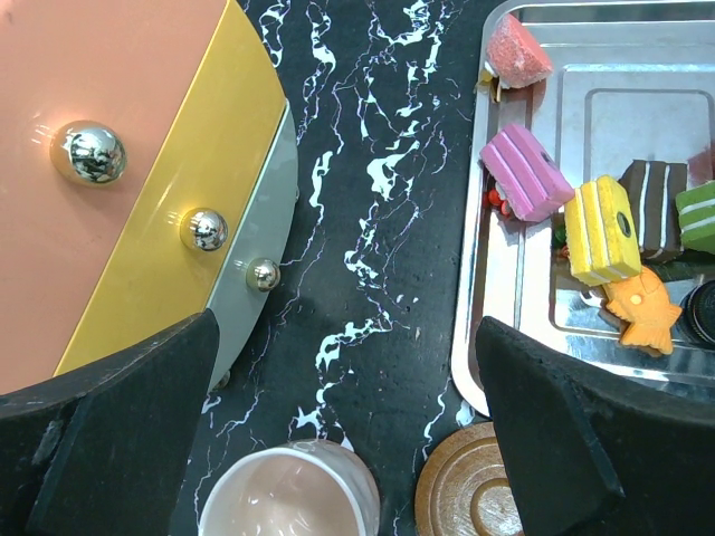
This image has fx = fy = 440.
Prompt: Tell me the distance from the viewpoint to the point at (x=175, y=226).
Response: 20.8 cm

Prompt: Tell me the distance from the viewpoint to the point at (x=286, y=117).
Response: 28.0 cm

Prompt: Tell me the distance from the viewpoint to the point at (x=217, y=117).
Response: 21.6 cm

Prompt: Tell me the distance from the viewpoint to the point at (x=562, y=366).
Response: 9.7 cm

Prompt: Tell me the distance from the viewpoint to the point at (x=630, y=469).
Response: 6.7 cm

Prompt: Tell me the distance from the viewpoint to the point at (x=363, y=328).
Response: 32.8 cm

